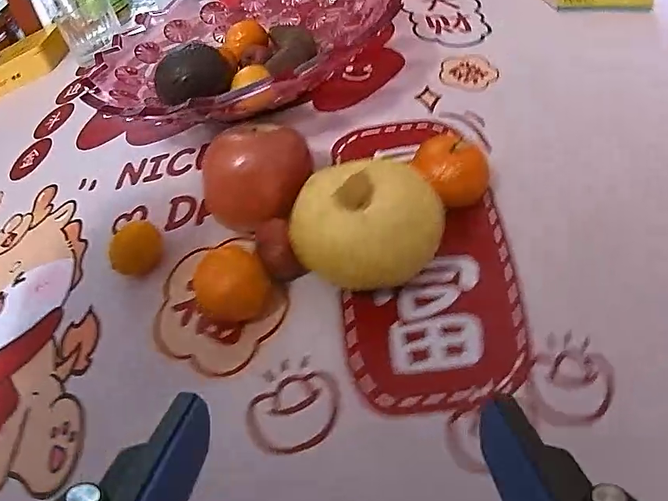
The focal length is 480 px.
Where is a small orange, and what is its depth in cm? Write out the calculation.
Position in the image: (453, 165)
Opposite edges: (430, 138), (480, 198)
Size in pixels = √((480 − 430)² + (198 − 138)²) = 78 px
True size ≈ 4.4 cm
Depth = focal length × true size / size in pixels = 480 × 4.4 / 78 = 27.1 cm
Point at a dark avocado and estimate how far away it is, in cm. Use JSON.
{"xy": [193, 69], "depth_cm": 29.3}
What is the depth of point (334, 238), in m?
0.213
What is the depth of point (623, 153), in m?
0.282
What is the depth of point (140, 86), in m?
0.375
